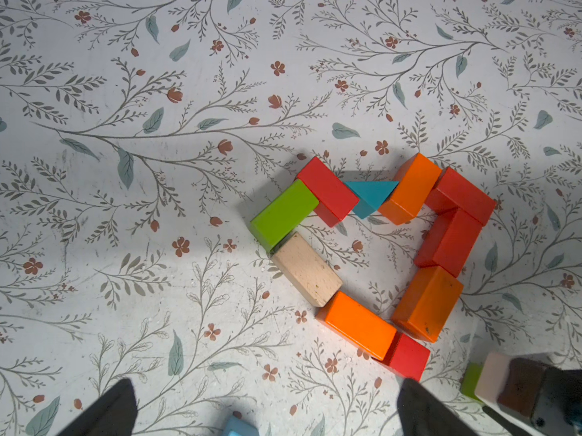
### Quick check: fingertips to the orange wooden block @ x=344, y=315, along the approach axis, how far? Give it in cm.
Close to 11.5 centimeters.

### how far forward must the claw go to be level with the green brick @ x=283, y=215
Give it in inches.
6.3 inches along the approach axis.

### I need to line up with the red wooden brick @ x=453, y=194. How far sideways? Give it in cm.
About 18.4 centimeters to the right, I think.

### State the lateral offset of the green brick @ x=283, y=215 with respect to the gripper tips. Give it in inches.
Best guess: 0.6 inches to the right.

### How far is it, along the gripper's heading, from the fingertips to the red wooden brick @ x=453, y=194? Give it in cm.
About 19.1 centimeters.

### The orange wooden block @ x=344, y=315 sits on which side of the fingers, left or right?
Should be right.

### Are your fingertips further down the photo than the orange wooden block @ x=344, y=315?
Yes.

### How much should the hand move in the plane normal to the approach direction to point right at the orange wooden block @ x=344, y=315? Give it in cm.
It's 6.7 centimeters to the right and 7.0 centimeters down in the gripper's frame.

